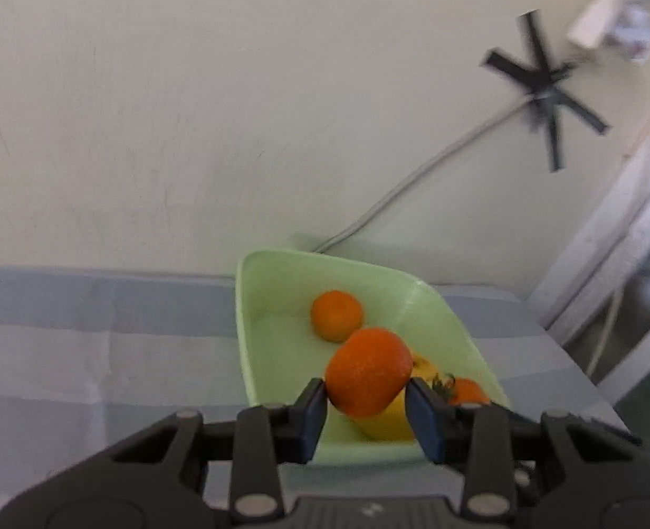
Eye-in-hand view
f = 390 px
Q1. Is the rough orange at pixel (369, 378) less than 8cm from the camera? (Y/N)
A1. N

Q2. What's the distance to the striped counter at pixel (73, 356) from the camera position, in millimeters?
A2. 208

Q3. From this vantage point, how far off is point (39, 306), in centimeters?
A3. 22.7

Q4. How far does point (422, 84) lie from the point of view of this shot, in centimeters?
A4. 28.0

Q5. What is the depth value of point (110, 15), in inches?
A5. 7.0

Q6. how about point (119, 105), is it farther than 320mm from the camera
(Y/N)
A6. N

